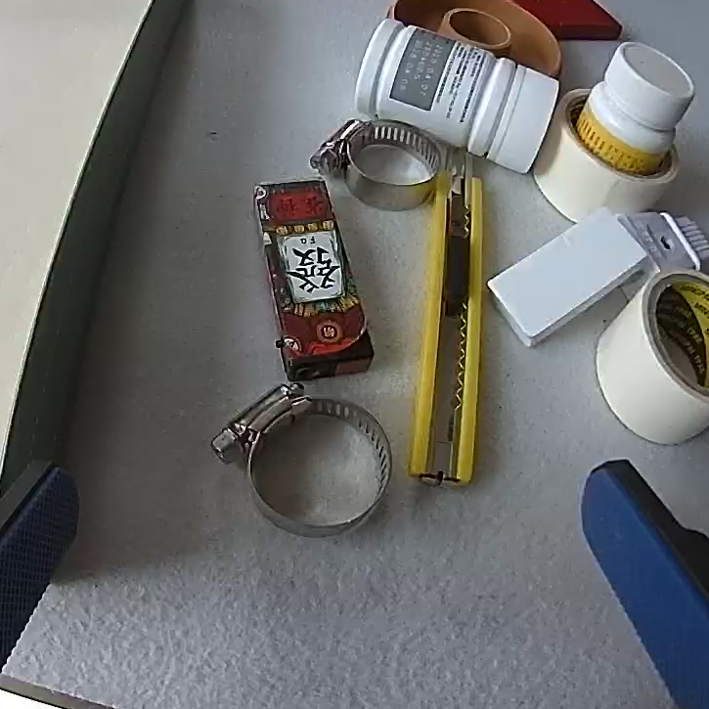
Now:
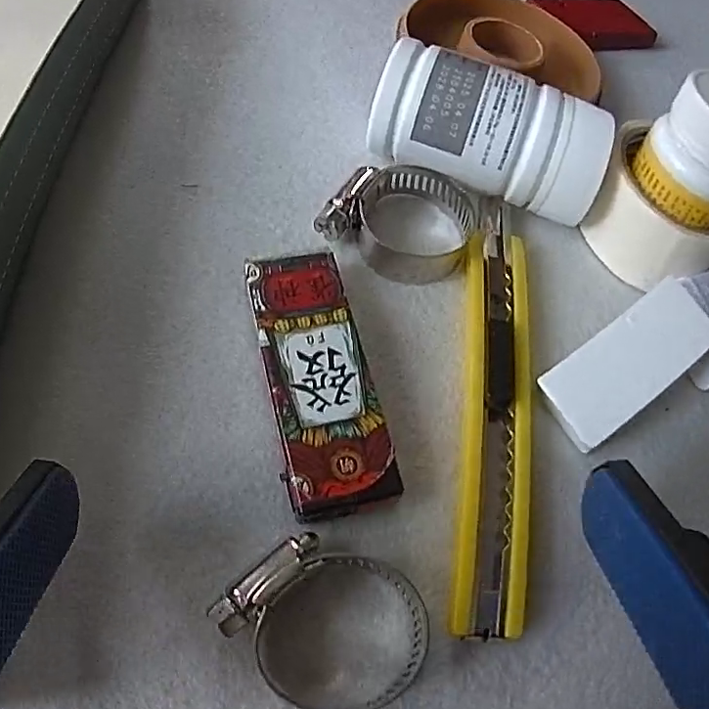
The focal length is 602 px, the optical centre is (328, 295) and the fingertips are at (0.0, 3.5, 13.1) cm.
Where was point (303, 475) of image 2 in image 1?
[294, 337]
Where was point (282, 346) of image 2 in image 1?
[281, 245]
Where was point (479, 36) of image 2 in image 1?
[456, 23]
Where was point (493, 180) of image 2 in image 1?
[456, 132]
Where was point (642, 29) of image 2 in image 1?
[609, 23]
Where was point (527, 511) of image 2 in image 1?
[476, 384]
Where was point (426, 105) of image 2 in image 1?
[402, 69]
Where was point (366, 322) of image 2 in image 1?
[349, 235]
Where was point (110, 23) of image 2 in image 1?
[171, 17]
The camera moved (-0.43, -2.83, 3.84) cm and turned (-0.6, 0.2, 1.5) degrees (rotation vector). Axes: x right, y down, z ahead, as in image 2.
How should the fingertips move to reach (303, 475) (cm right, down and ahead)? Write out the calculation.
Match in image 1: (294, 337)
Lens distortion: small
Corrected for the turn = (294, 337) rotated by (0.6, -0.2, -1.5) degrees = (293, 332)
Disparity in y = 332 - 475 = -143 px
Pixels from centre = 332 - 295 = 37 px
Depth = (focal length · move down - pixels from centre · move ahead) / disparity = (602 · (-2.83) - 37 · 3.84) / (-143) = (-1703.66 - 142.08) / (-143) = -1845.74 / (-143) = 12.9 cm
Right of the camera = (x - centre x) · depth / focal length = (303 - 328) · 12.9 / 602 = -0.5 cm
Down from the camera = (y - centre y) · depth / focal length = (475 - 295) · 12.9 / 602 = 3.9 cm
Offset = (right, down, depth) - fingertips = (-0.5, 3.9, 12.9) - (0.0, 3.5, 13.1) = (-0.5, 0.4, -0.2) cm
Between the fingers? yes
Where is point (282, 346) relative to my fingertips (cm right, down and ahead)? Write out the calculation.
Match in image 1: (281, 245)
Lens distortion: small
Corrected for the turn = (281, 245) rotated by (0.6, -0.2, -1.5) degrees = (277, 240)
Disparity in y = 240 - 346 = -106 px
Pixels from centre = 240 - 295 = -55 px
Depth = (focal length · move down - pixels from centre · move ahead) / disparity = (602 · (-2.83) - (-55) · 3.84) / (-106) = (-1703.66 - (-211.2)) / (-106) = -1492.46 / (-106) = 14.1 cm
Right of the camera = (x - centre x) · depth / focal length = (282 - 328) · 14.1 / 602 = -1.1 cm
Down from the camera = (y - centre y) · depth / focal length = (346 - 295) · 14.1 / 602 = 1.2 cm
Offset = (right, down, depth) - fingertips = (-1.1, 1.2, 14.1) - (0.0, 3.5, 13.1) = (-1.1, -2.3, 1.0) cm
Between the fingers? no
